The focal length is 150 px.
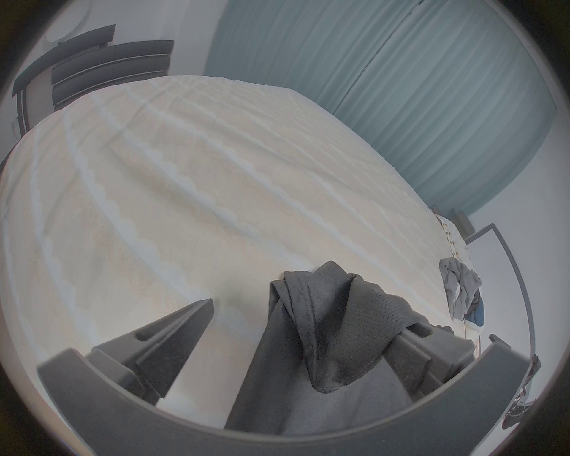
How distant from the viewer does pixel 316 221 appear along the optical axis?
7.69 inches

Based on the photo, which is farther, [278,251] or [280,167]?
[280,167]

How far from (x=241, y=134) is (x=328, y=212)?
0.629ft

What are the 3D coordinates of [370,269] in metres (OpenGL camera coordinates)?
(0.121, -0.059, -0.196)

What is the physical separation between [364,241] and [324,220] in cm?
7.9

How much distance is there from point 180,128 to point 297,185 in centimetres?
19.7

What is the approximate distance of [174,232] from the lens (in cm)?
11.2

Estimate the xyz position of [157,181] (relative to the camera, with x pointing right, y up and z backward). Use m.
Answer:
(-0.129, 0.047, -0.124)

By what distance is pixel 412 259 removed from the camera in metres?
0.289

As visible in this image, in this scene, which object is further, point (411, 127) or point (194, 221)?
point (411, 127)

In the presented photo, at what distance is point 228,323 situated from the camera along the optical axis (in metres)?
0.097

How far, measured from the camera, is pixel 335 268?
151 millimetres

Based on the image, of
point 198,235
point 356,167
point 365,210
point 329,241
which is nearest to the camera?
point 198,235

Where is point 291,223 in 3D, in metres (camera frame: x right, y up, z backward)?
(0.008, 0.005, -0.175)

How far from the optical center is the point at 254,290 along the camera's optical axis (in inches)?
4.68

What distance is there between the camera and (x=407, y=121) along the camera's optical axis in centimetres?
84.9

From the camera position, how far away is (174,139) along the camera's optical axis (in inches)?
6.31

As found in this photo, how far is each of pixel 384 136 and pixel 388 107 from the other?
9.62 inches

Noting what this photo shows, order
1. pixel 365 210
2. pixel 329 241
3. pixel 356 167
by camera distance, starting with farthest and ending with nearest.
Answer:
pixel 356 167
pixel 365 210
pixel 329 241

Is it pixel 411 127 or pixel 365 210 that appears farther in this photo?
pixel 411 127

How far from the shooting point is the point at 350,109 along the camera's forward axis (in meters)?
0.997

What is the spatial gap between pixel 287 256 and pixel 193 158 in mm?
159

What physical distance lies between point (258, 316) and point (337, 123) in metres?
0.975
